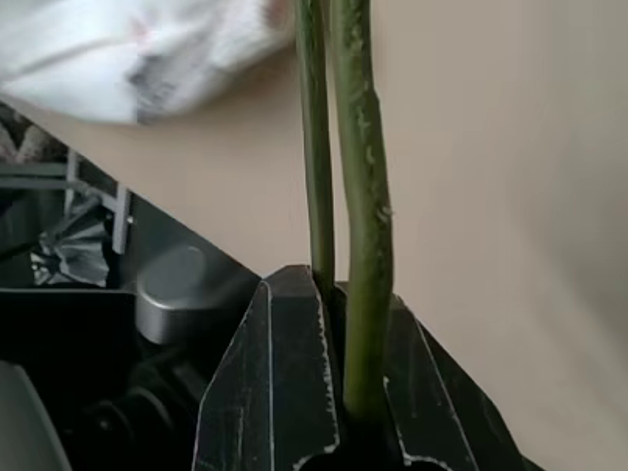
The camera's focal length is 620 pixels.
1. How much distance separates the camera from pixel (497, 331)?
5.6 inches
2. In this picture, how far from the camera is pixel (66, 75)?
9.8 inches
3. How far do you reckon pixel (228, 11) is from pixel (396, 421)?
5.8 inches
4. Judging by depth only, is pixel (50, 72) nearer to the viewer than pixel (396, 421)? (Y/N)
N
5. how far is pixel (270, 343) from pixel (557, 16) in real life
4.0 inches
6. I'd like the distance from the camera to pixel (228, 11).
6.9 inches
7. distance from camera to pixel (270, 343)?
2.6 inches
